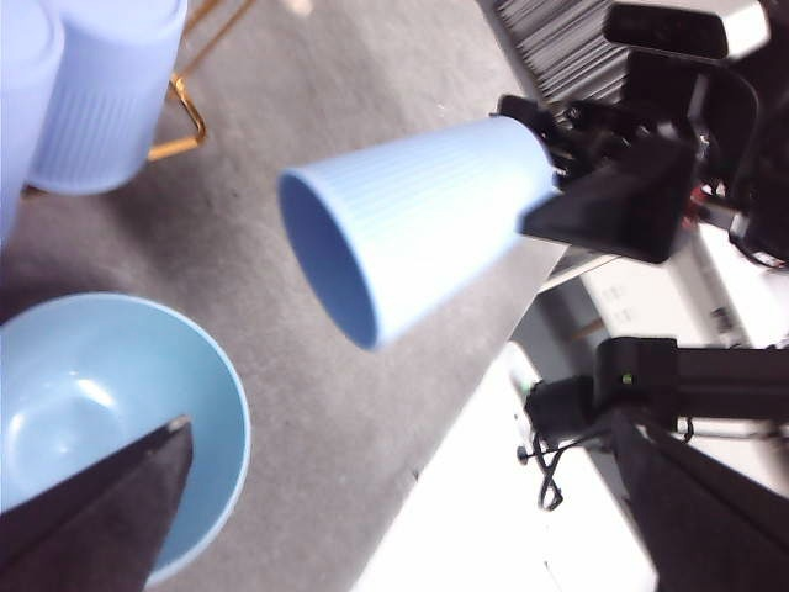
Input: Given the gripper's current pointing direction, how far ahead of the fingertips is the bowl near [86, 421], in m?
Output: 0.124 m
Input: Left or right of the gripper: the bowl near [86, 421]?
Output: left
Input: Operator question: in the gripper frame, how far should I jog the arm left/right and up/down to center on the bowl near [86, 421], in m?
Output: 0.151 m left, then 0.078 m down
